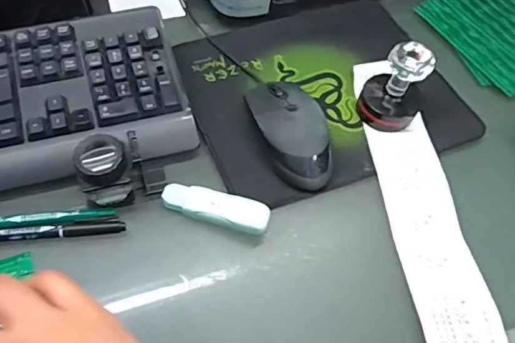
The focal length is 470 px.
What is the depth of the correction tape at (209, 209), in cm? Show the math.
Opposite edges: (162, 192), (268, 223)
Physical size ≈ 9.1 cm
Size in the image = sqrt((268 - 162)^2 + (223 - 192)^2) = 110 px
Distance from the camera = focal length * physical size / size in the image = 470 * 9.1 / 110 = 38.9 cm
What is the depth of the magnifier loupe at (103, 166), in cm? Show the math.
Opposite edges: (103, 133), (103, 207)
Physical size ≈ 5.9 cm
Size in the image = 207 - 133 = 74 px
Distance from the camera = focal length * physical size / size in the image = 470 * 5.9 / 74 = 37.5 cm
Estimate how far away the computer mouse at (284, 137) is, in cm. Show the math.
Opposite edges: (272, 82), (318, 190)
Physical size ≈ 10.3 cm
Size in the image = sqrt((318 - 272)^2 + (190 - 82)^2) = 117 px
Distance from the camera = focal length * physical size / size in the image = 470 * 10.3 / 117 = 41.4 cm
